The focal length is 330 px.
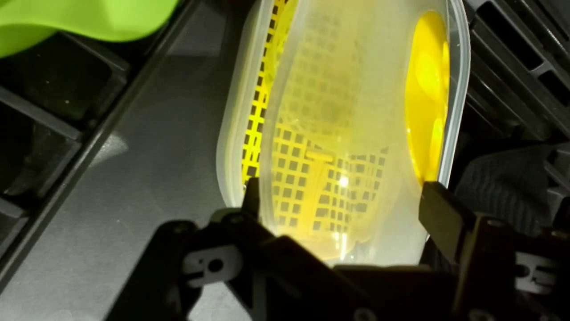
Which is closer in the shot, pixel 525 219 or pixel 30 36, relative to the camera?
pixel 30 36

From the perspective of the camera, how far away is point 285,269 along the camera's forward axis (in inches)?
3.40

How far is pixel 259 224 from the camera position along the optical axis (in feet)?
0.38

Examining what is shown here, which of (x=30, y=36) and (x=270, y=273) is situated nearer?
(x=270, y=273)

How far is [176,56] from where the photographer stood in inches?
9.68

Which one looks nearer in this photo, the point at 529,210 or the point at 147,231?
the point at 147,231

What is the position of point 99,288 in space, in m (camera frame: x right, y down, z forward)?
(-0.132, 0.090, 0.232)

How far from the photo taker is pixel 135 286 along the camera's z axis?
0.08 metres

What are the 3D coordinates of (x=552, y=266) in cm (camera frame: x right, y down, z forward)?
(9.0, 3.6, 11.1)

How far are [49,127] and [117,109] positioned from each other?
4.2 cm

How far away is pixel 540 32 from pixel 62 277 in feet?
1.69

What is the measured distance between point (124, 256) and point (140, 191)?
4.8 cm

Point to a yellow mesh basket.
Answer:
[254, 117]

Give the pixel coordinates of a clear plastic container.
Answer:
(226, 142)

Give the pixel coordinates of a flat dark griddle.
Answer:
(147, 147)

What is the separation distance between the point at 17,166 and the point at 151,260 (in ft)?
0.61

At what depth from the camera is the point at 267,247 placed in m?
0.10

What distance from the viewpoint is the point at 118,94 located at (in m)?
0.23

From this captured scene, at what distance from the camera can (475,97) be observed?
34.3 cm

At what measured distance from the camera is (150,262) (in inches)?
3.66
